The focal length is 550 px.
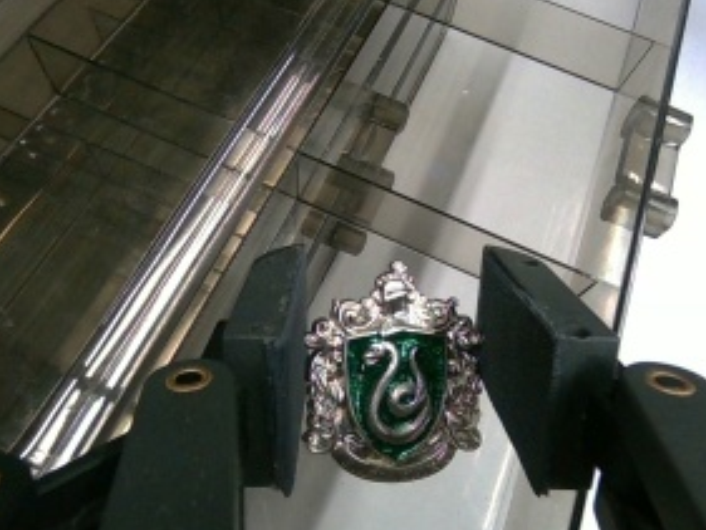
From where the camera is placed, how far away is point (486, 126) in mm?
239

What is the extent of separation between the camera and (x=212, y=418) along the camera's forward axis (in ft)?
0.206

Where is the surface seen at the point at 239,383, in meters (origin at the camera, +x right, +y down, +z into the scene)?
(-0.015, 0.016, 0.073)

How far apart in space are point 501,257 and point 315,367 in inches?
1.46

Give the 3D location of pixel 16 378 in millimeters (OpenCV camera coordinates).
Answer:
(-108, 36, 173)

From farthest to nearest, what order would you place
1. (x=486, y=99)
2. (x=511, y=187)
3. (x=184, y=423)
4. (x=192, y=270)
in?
(x=486, y=99) → (x=511, y=187) → (x=192, y=270) → (x=184, y=423)

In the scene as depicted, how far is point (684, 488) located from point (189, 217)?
0.073 m

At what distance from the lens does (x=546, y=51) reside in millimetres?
146

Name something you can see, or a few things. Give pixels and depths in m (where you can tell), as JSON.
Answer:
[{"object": "crest badge", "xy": [393, 375], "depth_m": 0.085}, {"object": "smoked clear plastic organizer box", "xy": [126, 169]}]

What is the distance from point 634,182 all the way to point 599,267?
27 mm

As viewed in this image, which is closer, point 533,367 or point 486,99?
point 533,367

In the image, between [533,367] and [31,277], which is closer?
[533,367]

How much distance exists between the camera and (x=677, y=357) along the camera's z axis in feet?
0.649

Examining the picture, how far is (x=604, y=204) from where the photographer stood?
12.5 centimetres

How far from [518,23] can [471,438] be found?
109mm

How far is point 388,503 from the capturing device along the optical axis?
0.170 m

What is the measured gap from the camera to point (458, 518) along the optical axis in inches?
6.68

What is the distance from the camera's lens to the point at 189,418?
0.205 feet
